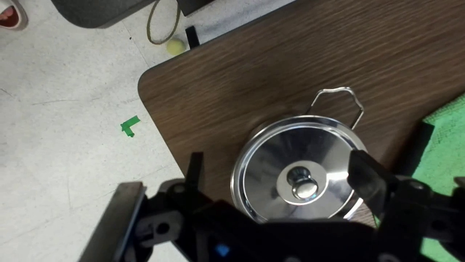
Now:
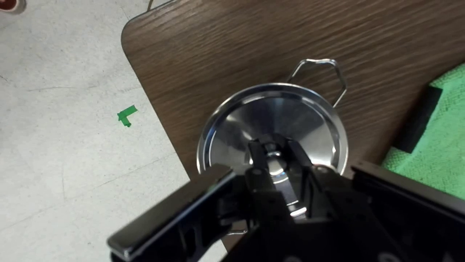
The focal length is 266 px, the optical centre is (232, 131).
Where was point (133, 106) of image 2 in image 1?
[135, 116]
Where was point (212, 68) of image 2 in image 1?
[222, 109]
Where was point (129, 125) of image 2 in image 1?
[132, 135]
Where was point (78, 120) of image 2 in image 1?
[82, 132]
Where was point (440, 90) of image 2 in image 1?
[432, 126]
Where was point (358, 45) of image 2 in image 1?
[356, 87]
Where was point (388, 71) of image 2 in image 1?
[385, 108]
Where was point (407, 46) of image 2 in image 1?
[401, 86]
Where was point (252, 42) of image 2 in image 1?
[259, 86]
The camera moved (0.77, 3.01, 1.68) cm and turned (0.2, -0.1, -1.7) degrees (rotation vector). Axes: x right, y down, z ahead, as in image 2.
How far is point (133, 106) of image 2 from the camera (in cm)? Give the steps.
Match in image 1: (135, 116)
Lens distortion: small
Without the rotation = (135, 116) rotated by (-0.2, 0.1, 1.7) degrees = (136, 114)
Shift in y = 114 - 106 = 8 px, too small to triangulate
Depth: about 97.9 cm
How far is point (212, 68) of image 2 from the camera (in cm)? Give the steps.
Match in image 1: (222, 109)
Lens distortion: small
Without the rotation = (222, 109) rotated by (-0.2, 0.1, 1.7) degrees = (223, 110)
Shift in y = 110 - 68 = 42 px
Pixels from centre = 110 - 131 = -21 px
Depth = (focal length * move down - pixels from centre * move ahead) / shift = (266 * 3.01 - (-21) * 1.68) / 42 = (800.66 - (-35.28)) / 42 = 835.94 / 42 = 19.9 cm
